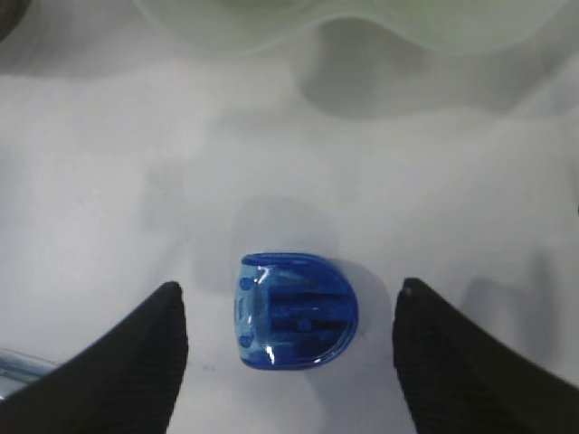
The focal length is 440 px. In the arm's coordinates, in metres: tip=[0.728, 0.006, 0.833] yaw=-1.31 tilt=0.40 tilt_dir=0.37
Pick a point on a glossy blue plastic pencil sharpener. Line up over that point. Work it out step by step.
Glossy blue plastic pencil sharpener: at (296, 305)
Where the gripper would land: (288, 273)
Offset right in the image ≈ 0.003 m
Offset up in the image ≈ -0.010 m
Image right, in the arm's axes = (cos(yaw), sin(yaw)) = (cos(-1.31), sin(-1.31)) = (0.258, -0.966)
Image up, in the arm's axes = (-sin(yaw), cos(yaw)) = (0.966, 0.258)
Move = offset right × image right + offset up × image up = 0.003 × (0.258, -0.966) + (-0.010) × (0.966, 0.258) = (-0.009, -0.005) m
New position = tip + move = (0.728, 0.006) + (-0.009, -0.005) = (0.719, 0.001) m
Distance to move = √((-0.009)² + (-0.005)²) = 0.010 m
Lined up already (within 0.02 m)? 0.010 < 0.02, so yes
